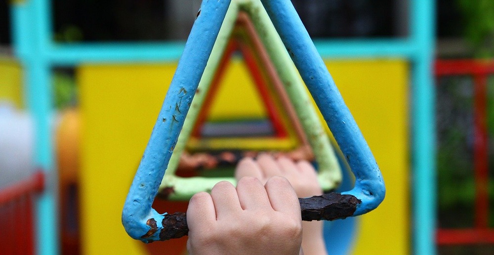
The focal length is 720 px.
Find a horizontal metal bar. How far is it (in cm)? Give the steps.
Pixel: (177, 50)
Edges: (46, 53), (414, 47)
Apparent size = sqrt((414 - 46)^2 + (53 - 47)^2) = 368 px
Real size: about 100.0 cm
Depth = focal length * real size / apparent size = 720 * 100.0 / 368 = 195.7 cm
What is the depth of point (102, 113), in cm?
190.8
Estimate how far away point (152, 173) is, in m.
1.09
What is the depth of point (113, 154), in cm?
191.0
